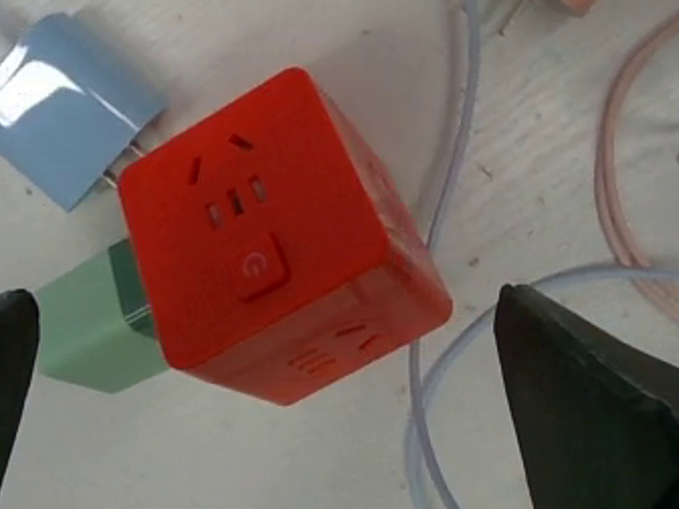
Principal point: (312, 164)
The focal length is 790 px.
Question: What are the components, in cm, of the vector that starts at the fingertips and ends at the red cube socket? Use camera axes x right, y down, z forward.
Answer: [0.2, -0.3, 2.8]

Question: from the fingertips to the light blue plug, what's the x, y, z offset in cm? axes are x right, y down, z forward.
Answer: [-6.1, -4.1, 7.1]

